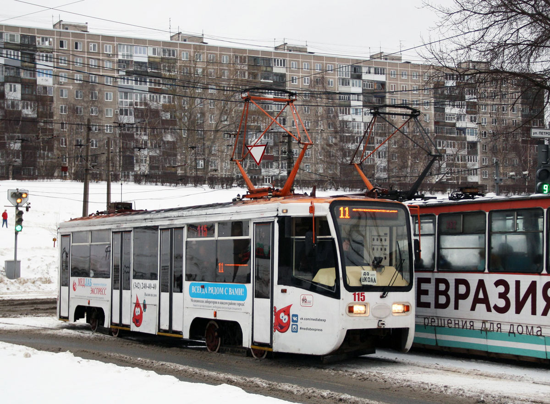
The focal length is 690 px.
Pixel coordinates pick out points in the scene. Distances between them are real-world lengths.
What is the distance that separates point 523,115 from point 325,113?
54.3 meters

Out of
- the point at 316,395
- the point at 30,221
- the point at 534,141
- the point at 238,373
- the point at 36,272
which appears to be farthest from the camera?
the point at 30,221

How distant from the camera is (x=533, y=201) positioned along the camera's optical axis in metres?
11.1

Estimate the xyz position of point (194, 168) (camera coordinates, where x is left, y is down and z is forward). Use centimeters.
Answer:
(841, -350, 7244)

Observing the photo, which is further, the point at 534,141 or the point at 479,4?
the point at 534,141

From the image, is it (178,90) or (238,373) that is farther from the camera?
(178,90)

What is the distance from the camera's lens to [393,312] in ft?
35.3

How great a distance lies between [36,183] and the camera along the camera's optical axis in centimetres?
5981

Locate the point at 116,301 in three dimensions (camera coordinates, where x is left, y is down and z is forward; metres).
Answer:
(3.54, 2.22, 15.43)

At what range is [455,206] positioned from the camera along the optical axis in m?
12.5

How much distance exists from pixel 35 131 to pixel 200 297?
70421 mm

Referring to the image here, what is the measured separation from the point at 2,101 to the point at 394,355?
243 ft

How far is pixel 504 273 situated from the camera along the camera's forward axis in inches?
450

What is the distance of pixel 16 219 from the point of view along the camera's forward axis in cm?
2686

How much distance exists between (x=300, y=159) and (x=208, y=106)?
61.1 meters

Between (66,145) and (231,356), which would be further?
(66,145)

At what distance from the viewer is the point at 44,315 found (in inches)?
775

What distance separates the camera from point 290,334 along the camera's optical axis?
35.0ft

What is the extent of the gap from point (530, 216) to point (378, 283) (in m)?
2.76

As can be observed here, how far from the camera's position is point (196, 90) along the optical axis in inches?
2793

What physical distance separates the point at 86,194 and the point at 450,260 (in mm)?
24378

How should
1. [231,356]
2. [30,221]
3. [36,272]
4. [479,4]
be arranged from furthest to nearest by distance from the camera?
[30,221]
[36,272]
[479,4]
[231,356]

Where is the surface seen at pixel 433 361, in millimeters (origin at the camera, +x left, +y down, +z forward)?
(-2659, 2671, 11641)
